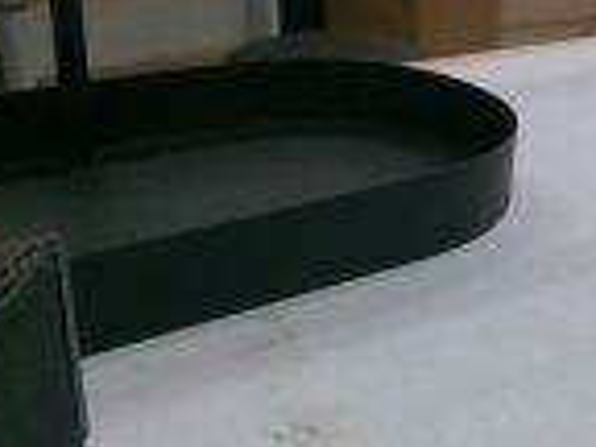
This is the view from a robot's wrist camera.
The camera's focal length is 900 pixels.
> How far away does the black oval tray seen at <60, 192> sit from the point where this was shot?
about 357 mm
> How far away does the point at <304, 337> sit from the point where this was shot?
about 258 mm
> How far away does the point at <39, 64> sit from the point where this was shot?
about 1875 mm
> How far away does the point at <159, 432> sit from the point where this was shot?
about 221 mm
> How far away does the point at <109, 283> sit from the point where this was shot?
about 246 mm
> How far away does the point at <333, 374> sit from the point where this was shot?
about 240 mm
